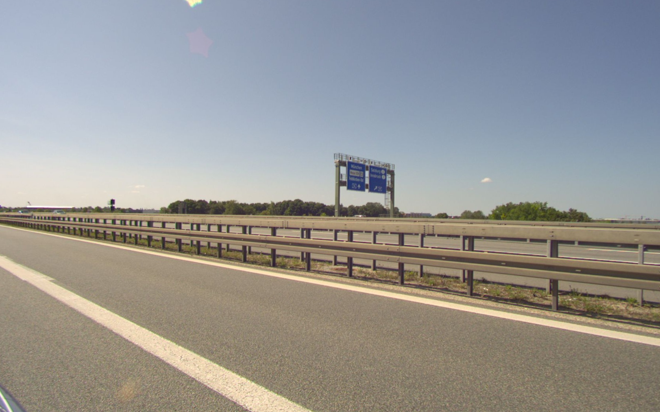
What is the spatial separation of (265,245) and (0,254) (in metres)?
10.1

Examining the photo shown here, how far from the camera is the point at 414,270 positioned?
436 inches

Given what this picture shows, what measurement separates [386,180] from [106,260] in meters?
57.5

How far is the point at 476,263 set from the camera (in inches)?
258

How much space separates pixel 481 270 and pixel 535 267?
78cm

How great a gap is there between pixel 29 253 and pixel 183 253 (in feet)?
16.6

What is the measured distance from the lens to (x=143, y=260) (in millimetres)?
11246

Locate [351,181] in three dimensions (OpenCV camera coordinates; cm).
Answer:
(317, -366, 5865)

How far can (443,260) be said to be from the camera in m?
6.98

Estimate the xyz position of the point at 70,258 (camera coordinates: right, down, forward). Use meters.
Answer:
(-7.94, 1.57, 11.70)

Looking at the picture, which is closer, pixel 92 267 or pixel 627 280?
pixel 627 280

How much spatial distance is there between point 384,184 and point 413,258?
5894cm

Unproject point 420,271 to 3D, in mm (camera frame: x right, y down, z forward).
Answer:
(2446, 1737, 10785)

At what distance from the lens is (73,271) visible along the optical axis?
9.19 m

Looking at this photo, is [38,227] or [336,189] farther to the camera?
[336,189]

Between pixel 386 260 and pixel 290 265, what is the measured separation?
14.6ft

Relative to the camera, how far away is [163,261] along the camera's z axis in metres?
11.2

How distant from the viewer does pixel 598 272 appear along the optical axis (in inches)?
217

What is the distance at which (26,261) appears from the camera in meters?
11.1

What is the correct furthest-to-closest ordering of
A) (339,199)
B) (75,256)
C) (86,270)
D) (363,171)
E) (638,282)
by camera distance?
(363,171), (339,199), (75,256), (86,270), (638,282)

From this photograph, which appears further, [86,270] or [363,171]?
[363,171]

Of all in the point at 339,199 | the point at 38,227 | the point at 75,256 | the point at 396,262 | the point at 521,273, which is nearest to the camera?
the point at 521,273

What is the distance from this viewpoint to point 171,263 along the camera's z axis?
34.8 ft
